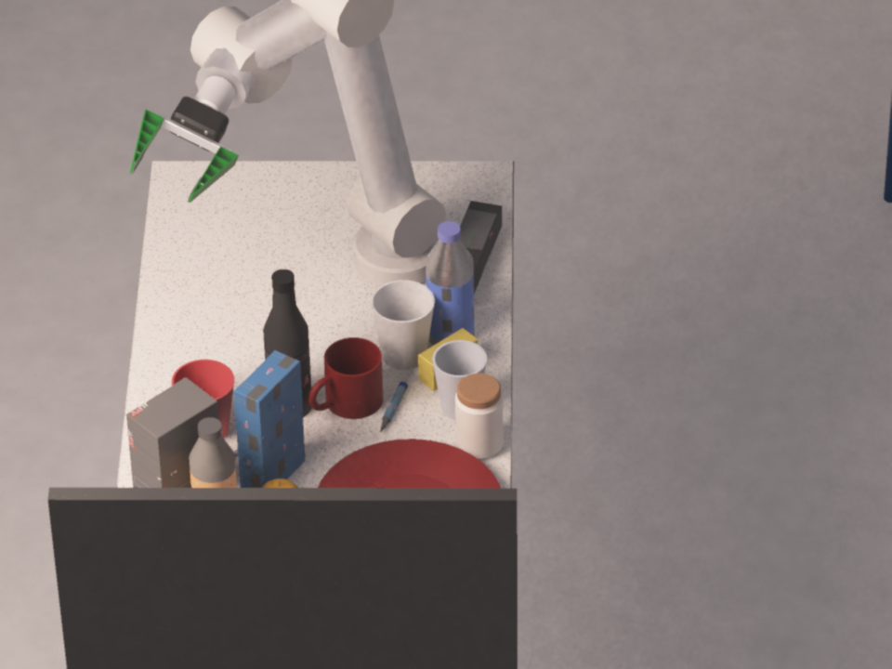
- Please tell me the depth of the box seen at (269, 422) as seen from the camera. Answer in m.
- The box seen at (269, 422) is at a depth of 5.23 metres.
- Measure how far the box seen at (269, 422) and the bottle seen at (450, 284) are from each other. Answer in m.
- The box seen at (269, 422) and the bottle seen at (450, 284) sit about 0.36 metres from each other.
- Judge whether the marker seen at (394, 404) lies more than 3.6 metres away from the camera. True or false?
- True
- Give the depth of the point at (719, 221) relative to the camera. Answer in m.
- The point at (719, 221) has a depth from the camera of 6.94 metres.
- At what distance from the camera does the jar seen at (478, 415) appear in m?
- The camera is separated from the jar seen at (478, 415) by 5.29 metres.
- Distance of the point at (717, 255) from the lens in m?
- In this image, the depth of the point at (717, 255) is roughly 6.88 metres.
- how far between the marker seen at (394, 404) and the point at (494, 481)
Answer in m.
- In the real scene, the marker seen at (394, 404) and the point at (494, 481) are separated by 0.20 metres, point to point.
